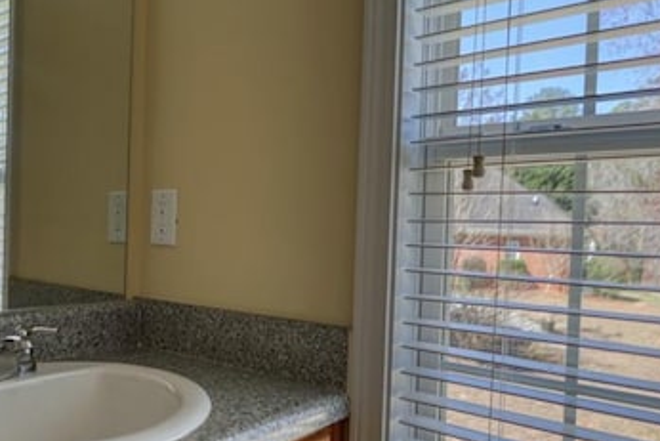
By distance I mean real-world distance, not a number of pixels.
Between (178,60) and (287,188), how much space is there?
0.41 m

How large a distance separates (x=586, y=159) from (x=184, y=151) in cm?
76

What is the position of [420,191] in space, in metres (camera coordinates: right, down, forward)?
(0.14, -0.05, 1.04)

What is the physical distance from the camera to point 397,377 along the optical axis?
1.03 m

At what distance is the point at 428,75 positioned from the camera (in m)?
1.06

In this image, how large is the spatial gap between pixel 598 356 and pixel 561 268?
0.13m

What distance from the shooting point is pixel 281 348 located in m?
1.11

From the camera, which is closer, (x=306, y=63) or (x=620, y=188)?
(x=620, y=188)

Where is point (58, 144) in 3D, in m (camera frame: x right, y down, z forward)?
(-0.60, -0.17, 1.24)

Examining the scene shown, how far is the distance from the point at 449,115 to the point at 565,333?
1.23 ft

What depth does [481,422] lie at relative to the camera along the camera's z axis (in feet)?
3.22

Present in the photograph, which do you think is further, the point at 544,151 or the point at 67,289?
the point at 67,289

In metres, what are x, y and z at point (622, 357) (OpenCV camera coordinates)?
(0.39, 0.19, 0.89)

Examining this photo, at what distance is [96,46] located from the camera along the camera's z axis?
1.28 m

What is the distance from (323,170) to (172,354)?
0.51 meters

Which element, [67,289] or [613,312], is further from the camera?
[67,289]

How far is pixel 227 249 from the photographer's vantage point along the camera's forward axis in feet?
3.93

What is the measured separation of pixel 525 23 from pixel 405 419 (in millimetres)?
652

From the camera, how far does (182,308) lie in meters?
1.24

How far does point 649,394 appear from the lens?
87cm

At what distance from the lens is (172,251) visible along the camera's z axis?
4.18 ft
